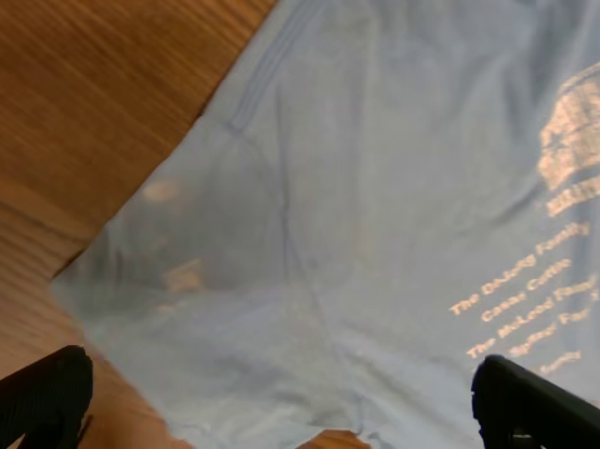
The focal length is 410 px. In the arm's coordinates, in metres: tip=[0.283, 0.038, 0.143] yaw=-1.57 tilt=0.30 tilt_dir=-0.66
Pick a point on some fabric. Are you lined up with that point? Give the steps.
Fabric: pixel (405, 216)
Spot straight below the gripper: (236, 227)
Gap right in the image ≈ 0.104 m
Gap up in the image ≈ 0.005 m
Image right, in the arm's axes = (cos(yaw), sin(yaw)) = (cos(-1.57), sin(-1.57)) = (0.001, -1.000)
Image up, in the arm's axes = (-sin(yaw), cos(yaw)) = (1.000, 0.001)
Move = gap right × image right + gap up × image up = 0.104 × (0.001, -1.000) + 0.005 × (1.000, 0.001) = (0.005, -0.104) m
New position = tip + move = (0.283, 0.038) + (0.005, -0.104) = (0.288, -0.066) m
Distance to move = √(0.005² + (-0.104)²) = 0.104 m
Lined up (within 0.02 m)? 0.104 ≥ 0.02, so no
